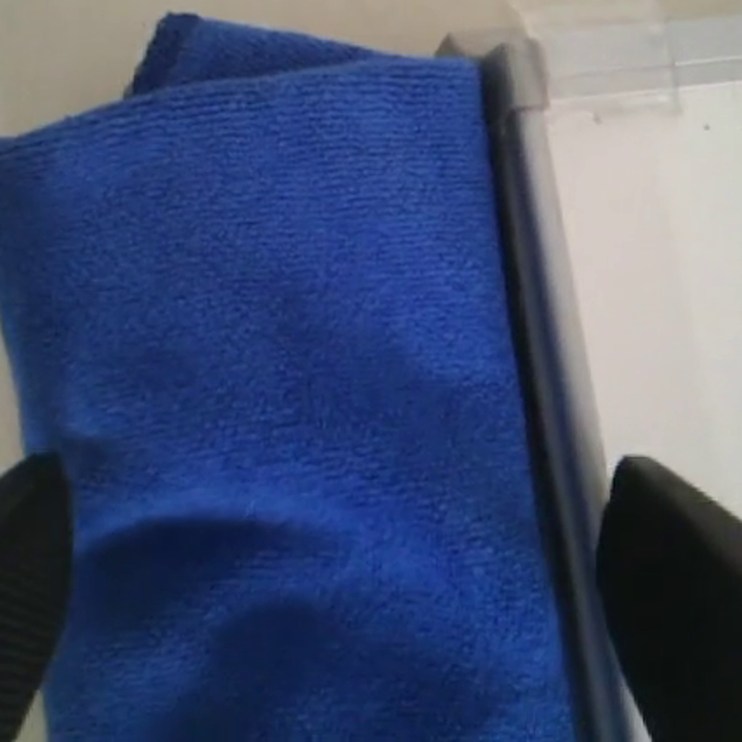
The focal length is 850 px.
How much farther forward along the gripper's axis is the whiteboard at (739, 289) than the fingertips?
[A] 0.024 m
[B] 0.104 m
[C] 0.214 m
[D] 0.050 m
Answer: D
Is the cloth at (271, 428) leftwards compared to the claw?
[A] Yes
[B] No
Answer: A
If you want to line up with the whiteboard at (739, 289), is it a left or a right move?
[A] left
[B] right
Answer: B
